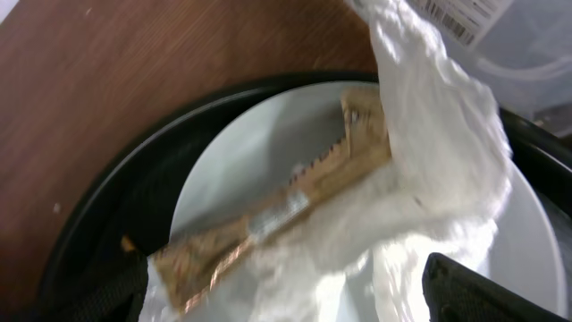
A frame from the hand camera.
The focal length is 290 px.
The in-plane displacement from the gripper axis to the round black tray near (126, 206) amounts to 4.2 inches left and 1.5 inches down.
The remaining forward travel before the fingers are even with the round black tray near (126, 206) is 3.6 inches.
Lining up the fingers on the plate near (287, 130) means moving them 0.1 inches right and 0.7 inches up.
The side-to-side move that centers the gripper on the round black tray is 4.2 inches left.
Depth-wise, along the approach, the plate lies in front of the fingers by 3.5 inches.
